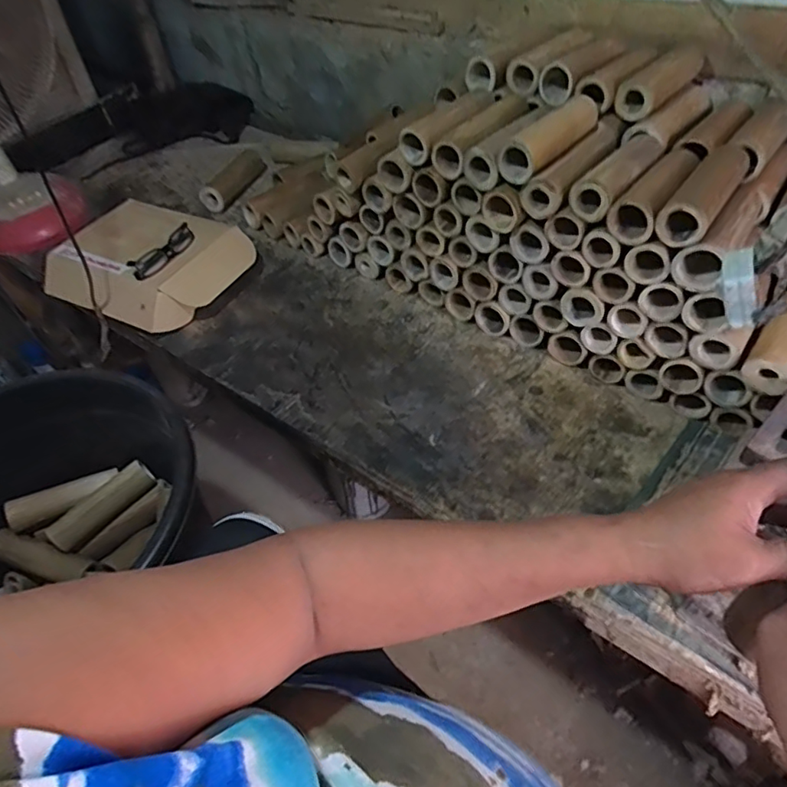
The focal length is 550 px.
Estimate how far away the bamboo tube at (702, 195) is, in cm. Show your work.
Opposite edges: (740, 146), (666, 245)
Physical size ≈ 14.8 cm
Size in pixels = √((740 - 666)² + (245 - 146)²) = 124 px
Distance from the camera = focal length × physical size / size in pixels = 550 × 14.8 / 124 = 65.6 cm
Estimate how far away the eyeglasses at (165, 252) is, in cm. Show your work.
Opposite edges: (133, 274), (192, 231)
Physical size ≈ 12.2 cm
Size in pixels = √((192 - 133)² + (274 - 231)²) = 73 px
Distance from the camera = focal length × physical size / size in pixels = 550 × 12.2 / 73 = 91.9 cm
